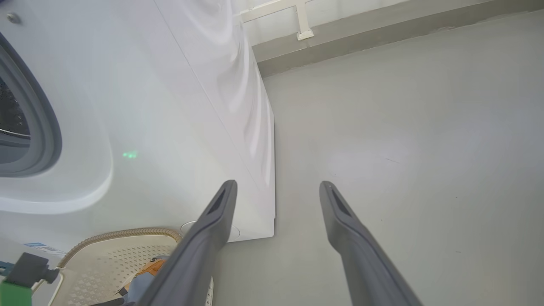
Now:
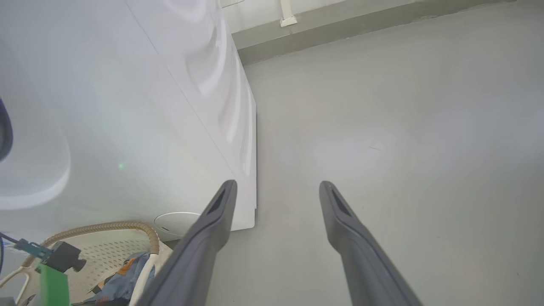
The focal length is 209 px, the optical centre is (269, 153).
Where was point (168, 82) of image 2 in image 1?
[204, 102]
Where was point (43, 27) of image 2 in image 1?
[105, 58]
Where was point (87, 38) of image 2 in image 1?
[142, 68]
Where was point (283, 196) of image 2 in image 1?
[301, 206]
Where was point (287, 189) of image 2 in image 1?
[305, 200]
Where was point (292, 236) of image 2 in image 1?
[310, 247]
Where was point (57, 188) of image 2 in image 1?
[95, 195]
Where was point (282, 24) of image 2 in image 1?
[299, 37]
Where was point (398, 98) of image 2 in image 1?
[417, 111]
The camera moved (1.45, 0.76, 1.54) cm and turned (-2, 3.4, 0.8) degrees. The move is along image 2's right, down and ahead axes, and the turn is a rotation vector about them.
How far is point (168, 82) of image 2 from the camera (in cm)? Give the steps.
Same point in image 1: (204, 102)
Lens distortion: small
Corrected for the turn = (204, 102) rotated by (2, -3.4, -0.8) degrees = (189, 94)
Disparity in x = 189 - 168 = 21 px
Pixels from centre = 189 - 269 = -80 px
Depth = (focal length · move right - pixels from centre · move ahead) / disparity = (209 · 1.45 - (-80) · 1.54) / 21 = (303.05 - (-123.2)) / 21 = 426.25 / 21 = 20.3 cm
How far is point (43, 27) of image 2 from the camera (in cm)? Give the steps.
Same point in image 1: (105, 58)
Lens distortion: too large to triangulate
Estimated depth ≈ 12.6 cm
